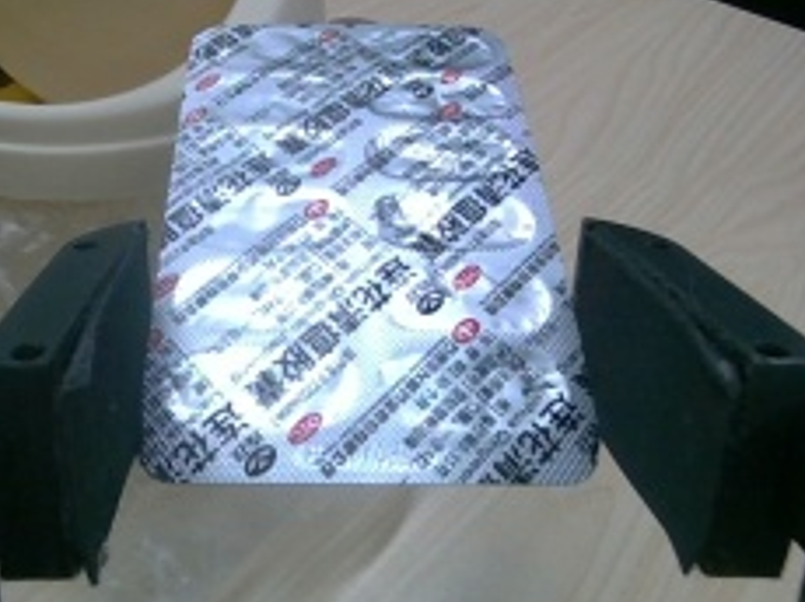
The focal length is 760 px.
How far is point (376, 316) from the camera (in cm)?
9.6
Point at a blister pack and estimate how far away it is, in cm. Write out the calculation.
Location: (362, 257)
Opposite edges: (164, 250), (559, 255)
Apparent size = sqrt((559 - 164)^2 + (255 - 250)^2) = 395 px
True size: about 5.4 cm
Depth = focal length * true size / apparent size = 760 * 5.4 / 395 = 10.4 cm
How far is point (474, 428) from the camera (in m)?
0.089
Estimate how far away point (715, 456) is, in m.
0.070
